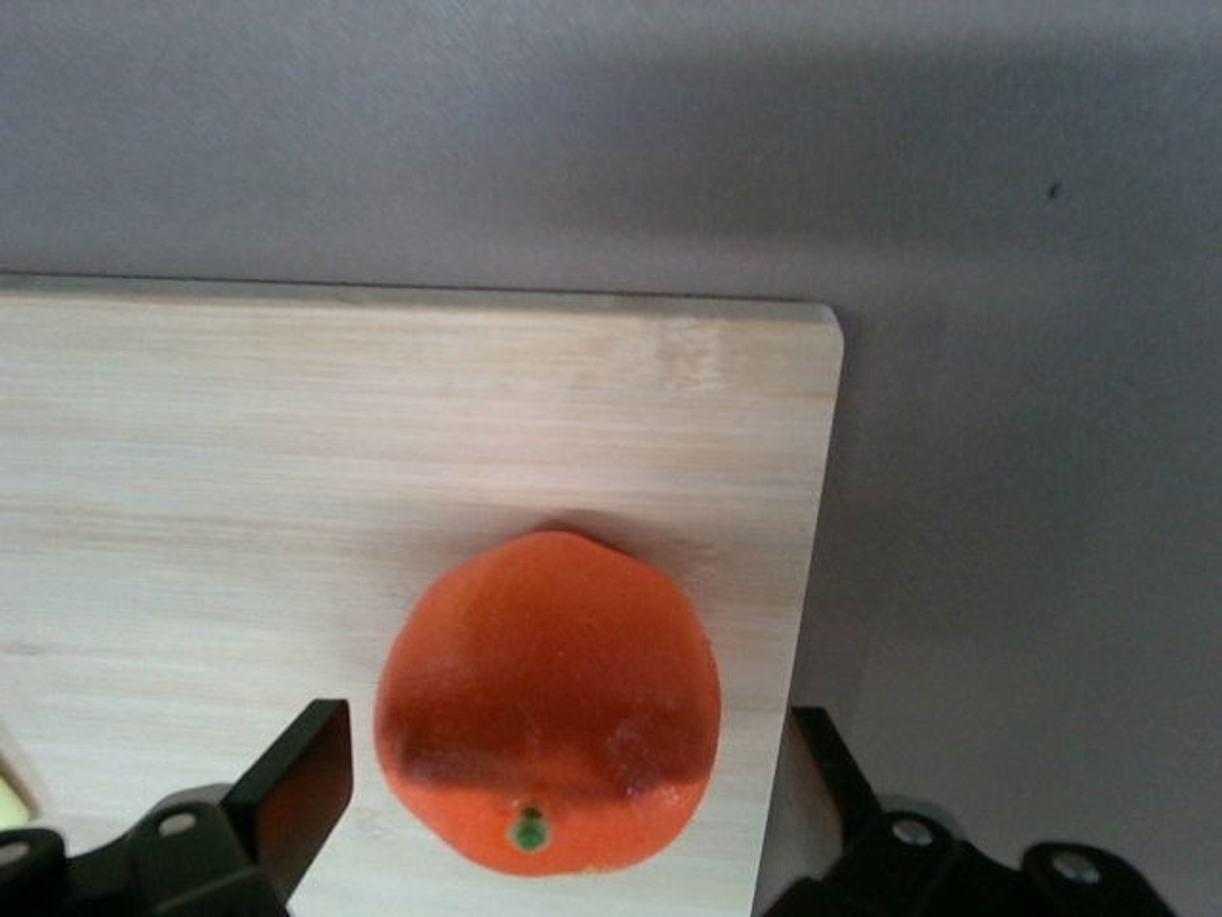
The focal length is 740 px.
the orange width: 7.0 cm
